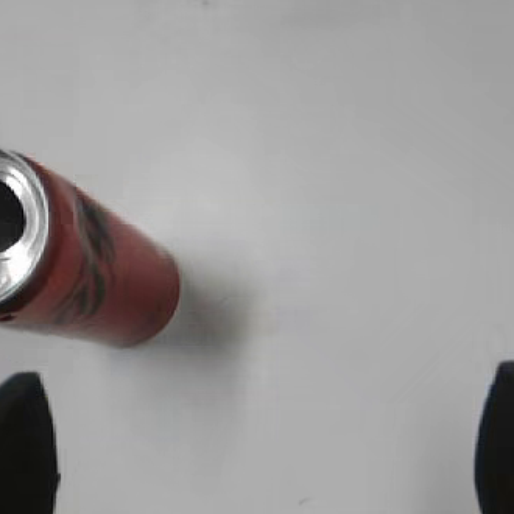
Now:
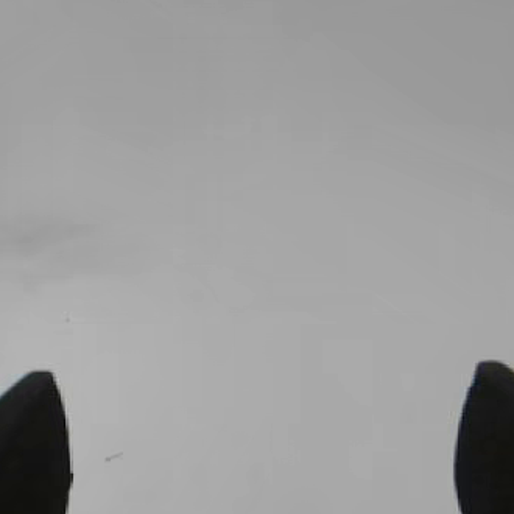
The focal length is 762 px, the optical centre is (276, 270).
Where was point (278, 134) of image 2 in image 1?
[439, 189]
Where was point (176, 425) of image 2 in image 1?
[357, 469]
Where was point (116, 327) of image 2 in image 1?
[301, 381]
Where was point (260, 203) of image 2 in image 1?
[424, 261]
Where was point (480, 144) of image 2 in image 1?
out of view
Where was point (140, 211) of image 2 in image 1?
[315, 272]
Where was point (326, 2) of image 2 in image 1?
[486, 38]
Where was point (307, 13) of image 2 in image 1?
[467, 52]
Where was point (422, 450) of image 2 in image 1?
out of view
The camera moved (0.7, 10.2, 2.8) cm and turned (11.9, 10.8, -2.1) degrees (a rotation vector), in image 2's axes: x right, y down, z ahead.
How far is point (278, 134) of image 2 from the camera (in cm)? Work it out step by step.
Match in image 1: (439, 189)
Lens distortion: small
With the camera's turn undone = (439, 189) rotated by (-11.9, -10.8, 2.1) degrees = (292, 352)
Parallax in y = 352 - 134 = 218 px
Pixels from centre = 352 - 270 = 82 px
Depth = (focal length · move down - pixels from centre · move ahead) / parallax = (762 · 10.2 - 82 · 2.8) / 218 = (7772.4 - 229.6) / 218 = 7542.8 / 218 = 34.6 cm
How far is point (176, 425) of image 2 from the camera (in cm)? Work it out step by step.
Match in image 1: (357, 469)
Lens distortion: small
With the camera's turn undone = (357, 469) rotated by (-11.9, -10.8, 2.1) degrees = (202, 651)
Parallax in y = 651 - 425 = 226 px
Pixels from centre = 651 - 270 = 381 px
Depth = (focal length · move down - pixels from centre · move ahead) / parallax = (762 · 10.2 - 381 · 2.8) / 226 = (7772.4 - 1066.8) / 226 = 6705.6 / 226 = 29.7 cm
